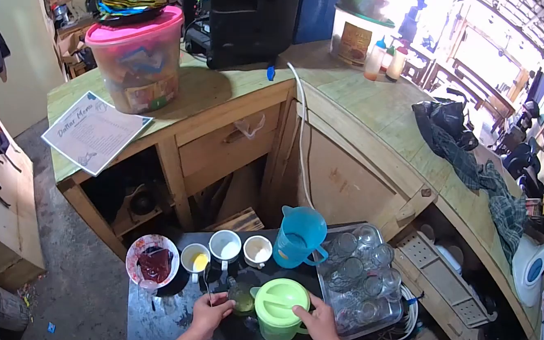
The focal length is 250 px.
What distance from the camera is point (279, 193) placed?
1.288m

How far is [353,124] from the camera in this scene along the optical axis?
0.732m

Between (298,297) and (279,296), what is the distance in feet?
0.126

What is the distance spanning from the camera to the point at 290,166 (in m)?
1.118

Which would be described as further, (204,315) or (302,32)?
(302,32)

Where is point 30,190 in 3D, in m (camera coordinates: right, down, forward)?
(-2.019, 0.152, 1.387)

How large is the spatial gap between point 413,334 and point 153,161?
1579mm

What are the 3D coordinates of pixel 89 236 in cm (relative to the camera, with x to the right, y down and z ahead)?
(-127.7, 46.5, 139.4)

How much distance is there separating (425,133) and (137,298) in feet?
3.321

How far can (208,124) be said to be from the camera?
0.689m

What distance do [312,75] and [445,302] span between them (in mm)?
1002

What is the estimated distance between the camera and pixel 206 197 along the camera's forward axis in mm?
1052

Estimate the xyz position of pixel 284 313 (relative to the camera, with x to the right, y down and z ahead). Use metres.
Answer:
(0.030, 0.280, 0.439)

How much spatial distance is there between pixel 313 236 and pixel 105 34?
29.24 inches

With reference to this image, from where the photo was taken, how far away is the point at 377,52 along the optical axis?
846 millimetres

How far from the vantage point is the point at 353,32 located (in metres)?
0.843

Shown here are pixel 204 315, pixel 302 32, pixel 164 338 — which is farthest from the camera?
pixel 302 32

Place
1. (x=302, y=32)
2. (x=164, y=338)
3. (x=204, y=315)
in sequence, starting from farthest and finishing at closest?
1. (x=302, y=32)
2. (x=164, y=338)
3. (x=204, y=315)

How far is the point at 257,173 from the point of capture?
4.177ft

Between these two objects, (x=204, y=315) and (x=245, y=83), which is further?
(x=245, y=83)

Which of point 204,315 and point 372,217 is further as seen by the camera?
point 372,217

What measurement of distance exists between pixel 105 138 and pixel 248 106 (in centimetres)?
42.4

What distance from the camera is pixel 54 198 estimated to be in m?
1.510
